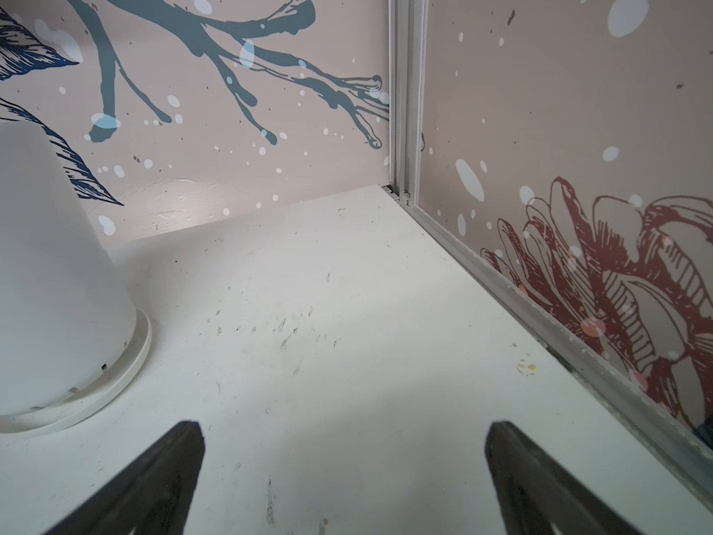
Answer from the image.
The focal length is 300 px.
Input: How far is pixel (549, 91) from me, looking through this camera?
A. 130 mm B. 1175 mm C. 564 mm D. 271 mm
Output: D. 271 mm
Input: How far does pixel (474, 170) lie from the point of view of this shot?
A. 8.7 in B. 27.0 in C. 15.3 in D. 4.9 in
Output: C. 15.3 in
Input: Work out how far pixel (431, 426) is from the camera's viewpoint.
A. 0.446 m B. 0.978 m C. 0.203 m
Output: C. 0.203 m
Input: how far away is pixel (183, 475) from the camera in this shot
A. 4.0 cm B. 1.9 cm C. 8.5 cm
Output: C. 8.5 cm
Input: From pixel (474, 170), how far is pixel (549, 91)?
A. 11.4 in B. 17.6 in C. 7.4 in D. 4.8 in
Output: D. 4.8 in
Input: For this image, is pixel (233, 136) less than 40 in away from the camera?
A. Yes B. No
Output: A. Yes
